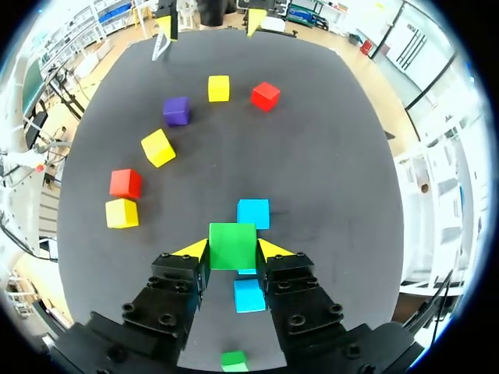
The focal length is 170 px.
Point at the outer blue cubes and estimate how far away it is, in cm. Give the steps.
Position in the image: (253, 213)
Edges: (237, 214), (270, 214)
Span in pixels = 270 - 237 = 33 px
Actual span ≈ 3.3 cm
Depth = focal length · actual span / span in pixels = 170 · 3.3 / 33 = 17.0 cm
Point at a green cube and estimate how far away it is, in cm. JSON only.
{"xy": [232, 245], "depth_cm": 11.2}
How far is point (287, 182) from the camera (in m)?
0.20
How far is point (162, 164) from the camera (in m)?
0.20
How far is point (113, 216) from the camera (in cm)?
14.4
